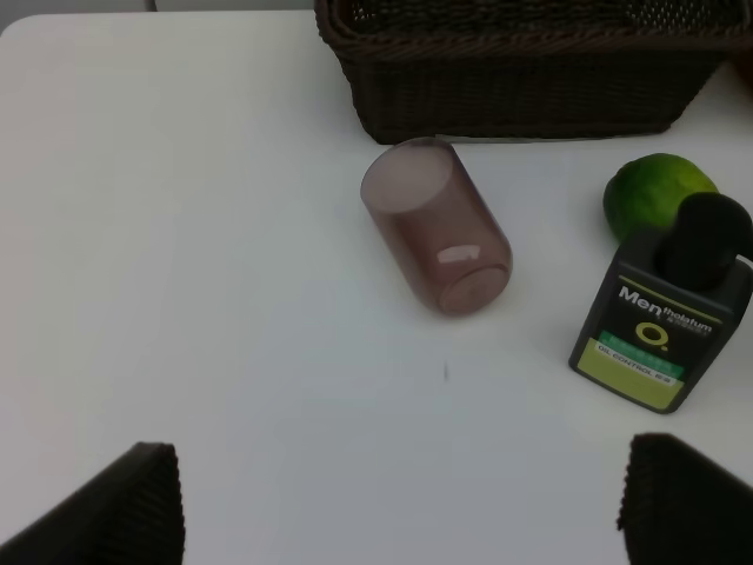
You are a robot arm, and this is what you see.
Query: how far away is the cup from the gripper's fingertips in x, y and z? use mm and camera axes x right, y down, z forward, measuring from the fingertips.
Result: (29, -66, 285)
